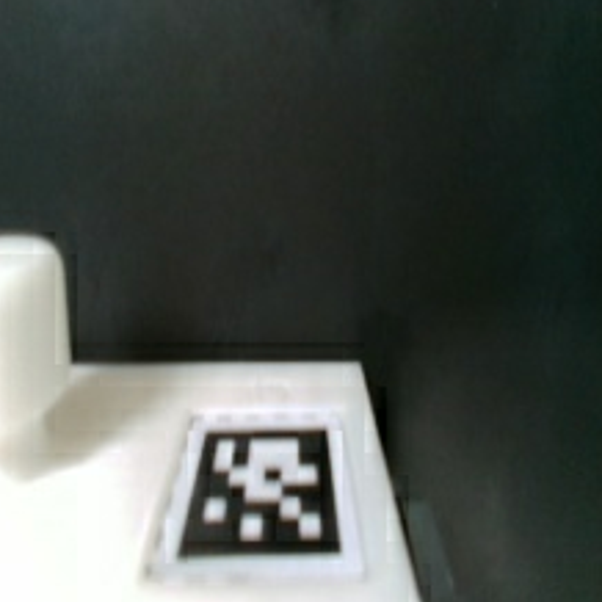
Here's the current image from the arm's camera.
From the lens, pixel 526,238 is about 0.086 m away.
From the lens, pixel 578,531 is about 0.096 m away.
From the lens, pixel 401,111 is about 0.083 m away.
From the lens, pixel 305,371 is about 0.088 m away.
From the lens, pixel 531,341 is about 0.089 m away.
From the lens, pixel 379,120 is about 0.083 m away.
